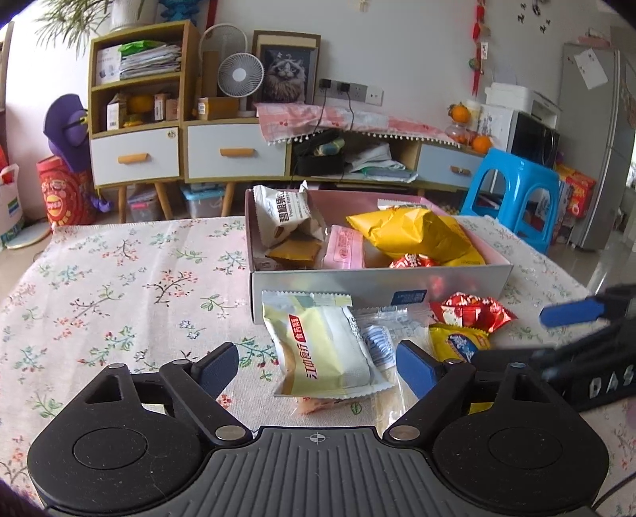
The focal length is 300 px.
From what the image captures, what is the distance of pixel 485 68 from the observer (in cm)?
116.0

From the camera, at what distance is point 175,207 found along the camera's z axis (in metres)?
1.097

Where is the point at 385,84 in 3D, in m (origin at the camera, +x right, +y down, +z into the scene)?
(0.317, -0.901, 1.182)

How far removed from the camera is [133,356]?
0.583 feet

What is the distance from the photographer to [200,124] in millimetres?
878

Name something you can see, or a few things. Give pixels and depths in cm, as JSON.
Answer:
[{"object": "counter", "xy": [119, 286], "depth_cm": 24.2}, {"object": "box", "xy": [378, 280], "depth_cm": 21.8}, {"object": "pale yellow snack pack", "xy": [324, 350], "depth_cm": 16.2}]

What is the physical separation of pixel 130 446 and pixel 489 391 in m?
0.103

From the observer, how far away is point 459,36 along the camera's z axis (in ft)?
3.457

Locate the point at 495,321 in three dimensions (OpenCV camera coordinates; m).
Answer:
(0.149, 0.040, 0.217)

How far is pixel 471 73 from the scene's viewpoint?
1177 mm

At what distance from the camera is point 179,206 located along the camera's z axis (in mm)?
1105

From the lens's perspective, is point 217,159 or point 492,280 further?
point 217,159

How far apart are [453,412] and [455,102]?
65.46 inches

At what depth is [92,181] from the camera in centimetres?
97.9

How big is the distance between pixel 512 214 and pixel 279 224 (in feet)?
3.280

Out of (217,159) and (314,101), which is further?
(314,101)

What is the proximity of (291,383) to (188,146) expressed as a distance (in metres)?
1.022

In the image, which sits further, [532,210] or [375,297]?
[532,210]
